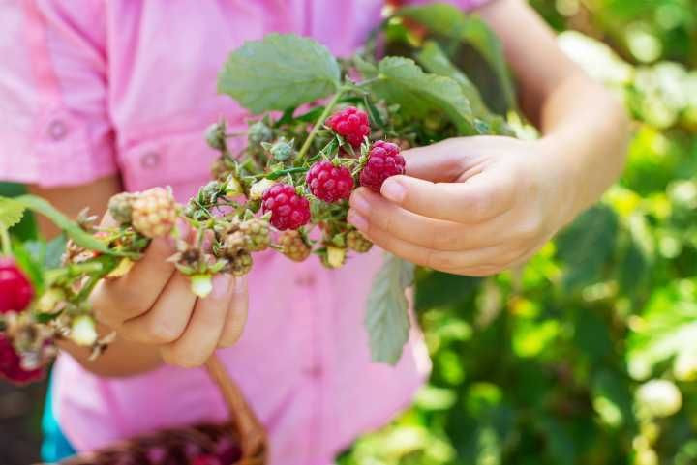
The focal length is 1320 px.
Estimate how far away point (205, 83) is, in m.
0.72
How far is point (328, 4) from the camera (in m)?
0.75
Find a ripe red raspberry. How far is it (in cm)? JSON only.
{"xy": [381, 164], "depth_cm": 51.1}
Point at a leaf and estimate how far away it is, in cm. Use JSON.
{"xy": [279, 72], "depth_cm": 58.5}
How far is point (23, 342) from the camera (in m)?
0.45
